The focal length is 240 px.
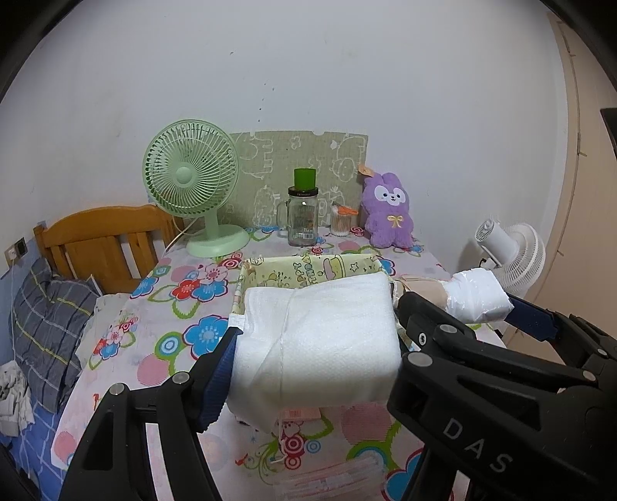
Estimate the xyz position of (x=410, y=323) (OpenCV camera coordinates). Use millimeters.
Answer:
(44, 24, 97)

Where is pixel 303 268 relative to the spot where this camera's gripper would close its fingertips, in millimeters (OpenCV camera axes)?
(-10, -36, 211)

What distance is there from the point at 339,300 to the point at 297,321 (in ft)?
0.073

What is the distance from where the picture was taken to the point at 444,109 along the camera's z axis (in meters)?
0.521

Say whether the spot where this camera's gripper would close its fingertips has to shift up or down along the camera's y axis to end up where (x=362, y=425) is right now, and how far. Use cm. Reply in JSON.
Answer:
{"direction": "down", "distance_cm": 13.9}

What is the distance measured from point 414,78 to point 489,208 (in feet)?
1.811

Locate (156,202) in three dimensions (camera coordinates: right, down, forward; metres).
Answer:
(-0.340, -0.148, 0.428)

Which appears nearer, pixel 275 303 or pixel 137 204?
pixel 275 303

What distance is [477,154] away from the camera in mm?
597

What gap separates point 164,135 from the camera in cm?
34.4

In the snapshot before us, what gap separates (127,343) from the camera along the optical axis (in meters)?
0.291

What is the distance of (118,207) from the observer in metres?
0.580

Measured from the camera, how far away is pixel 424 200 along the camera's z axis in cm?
68.4

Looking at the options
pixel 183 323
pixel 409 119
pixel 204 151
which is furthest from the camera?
pixel 409 119

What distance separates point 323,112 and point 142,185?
0.593 meters

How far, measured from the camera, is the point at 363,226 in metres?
0.695

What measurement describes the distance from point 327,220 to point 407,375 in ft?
2.193

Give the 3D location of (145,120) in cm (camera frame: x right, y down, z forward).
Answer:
(-49.6, -44.8, 47.7)

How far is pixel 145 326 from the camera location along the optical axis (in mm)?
325

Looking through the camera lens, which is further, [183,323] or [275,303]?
[183,323]

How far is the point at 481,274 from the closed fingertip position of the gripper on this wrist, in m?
0.121

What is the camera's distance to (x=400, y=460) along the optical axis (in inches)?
6.92

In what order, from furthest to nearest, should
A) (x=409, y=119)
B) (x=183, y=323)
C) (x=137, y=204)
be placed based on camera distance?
(x=137, y=204), (x=409, y=119), (x=183, y=323)

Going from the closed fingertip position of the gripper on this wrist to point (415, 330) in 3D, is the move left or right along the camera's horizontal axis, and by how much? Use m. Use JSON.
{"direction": "right", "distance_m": 0.045}

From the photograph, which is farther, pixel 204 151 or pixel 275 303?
pixel 204 151

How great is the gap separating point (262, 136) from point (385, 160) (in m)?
0.356

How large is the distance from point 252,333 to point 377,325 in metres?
0.055
